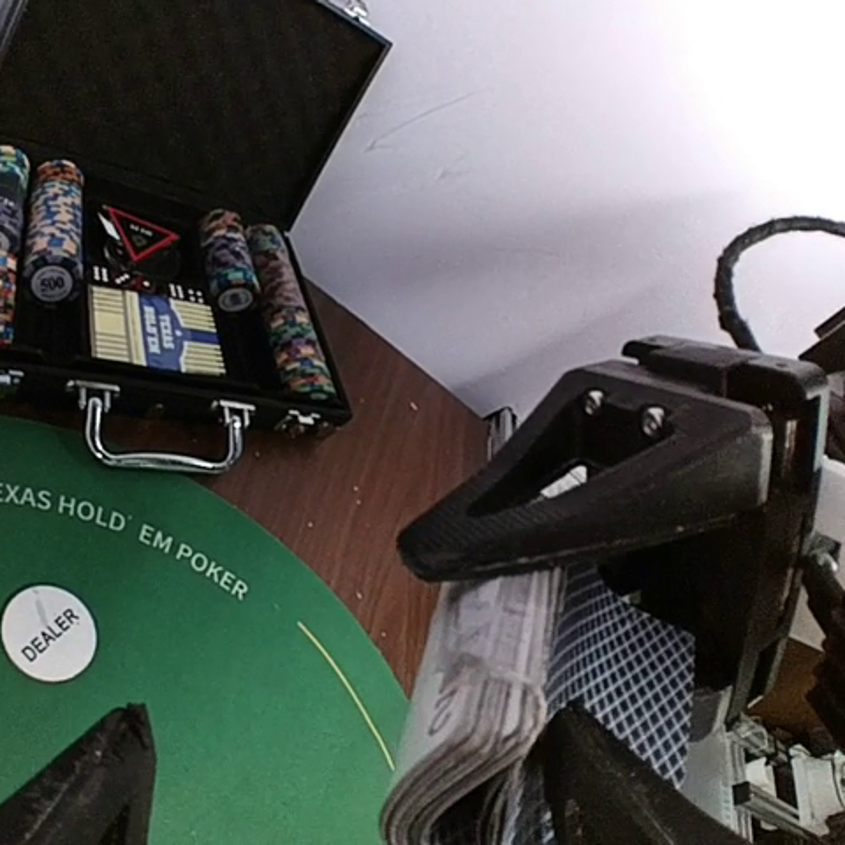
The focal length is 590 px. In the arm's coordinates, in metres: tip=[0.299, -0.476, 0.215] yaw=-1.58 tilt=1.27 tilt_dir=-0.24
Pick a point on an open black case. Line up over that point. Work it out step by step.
Open black case: pixel (132, 264)
Going straight down, the gripper lands at: (348, 743)
Gap right in the image ≈ -0.070 m
Gap up in the image ≈ 0.329 m
Image right, in the arm's axes = (cos(yaw), sin(yaw)) = (cos(-1.58), sin(-1.58)) = (-0.009, -1.000)
Image up, in the arm's axes = (-sin(yaw), cos(yaw)) = (1.000, -0.009)
Move = gap right · image right + gap up · image up = -0.070 · (-0.009, -1.000) + 0.329 · (1.000, -0.009) = (0.330, 0.067) m
New position = tip + move = (0.299, -0.476) + (0.330, 0.067) = (0.629, -0.409) m
Distance to move = √(0.330² + 0.067²) = 0.337 m
Lined up before moving (within 0.02 m)? 0.337 ≥ 0.02, so no
